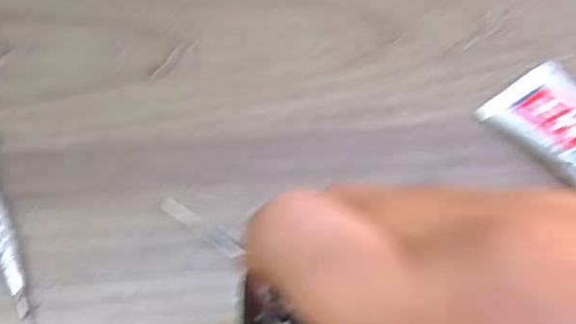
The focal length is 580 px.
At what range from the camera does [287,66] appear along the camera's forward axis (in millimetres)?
344

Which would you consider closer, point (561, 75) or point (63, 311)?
point (63, 311)

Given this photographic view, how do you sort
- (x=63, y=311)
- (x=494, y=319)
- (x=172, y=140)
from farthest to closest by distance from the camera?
(x=172, y=140) → (x=63, y=311) → (x=494, y=319)

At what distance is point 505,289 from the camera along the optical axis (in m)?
0.115

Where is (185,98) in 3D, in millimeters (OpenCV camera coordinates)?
(-61, -38, 337)

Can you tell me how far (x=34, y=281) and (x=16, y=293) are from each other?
10 millimetres

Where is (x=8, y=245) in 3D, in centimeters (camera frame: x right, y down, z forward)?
(-14.6, 4.4, 28.9)

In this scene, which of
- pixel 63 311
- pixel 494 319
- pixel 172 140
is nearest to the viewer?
pixel 494 319

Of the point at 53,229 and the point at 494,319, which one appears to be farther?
the point at 53,229

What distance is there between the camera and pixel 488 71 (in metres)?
0.345

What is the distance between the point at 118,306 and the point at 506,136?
22.4 cm

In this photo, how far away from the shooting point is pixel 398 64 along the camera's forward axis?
34.9 cm

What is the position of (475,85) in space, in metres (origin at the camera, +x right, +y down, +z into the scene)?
(0.104, -0.044, 0.342)

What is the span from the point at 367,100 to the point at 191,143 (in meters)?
0.104

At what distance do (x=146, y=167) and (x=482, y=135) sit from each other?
0.607 ft

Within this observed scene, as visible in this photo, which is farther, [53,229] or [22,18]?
[22,18]

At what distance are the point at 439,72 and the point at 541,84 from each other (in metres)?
0.052

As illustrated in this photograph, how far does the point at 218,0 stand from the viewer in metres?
0.360

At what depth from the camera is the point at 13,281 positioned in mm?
283

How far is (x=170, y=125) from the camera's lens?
1.082ft

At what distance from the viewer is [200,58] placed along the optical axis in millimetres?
346

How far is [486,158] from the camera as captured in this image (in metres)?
0.326

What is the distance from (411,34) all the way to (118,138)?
18.4 cm
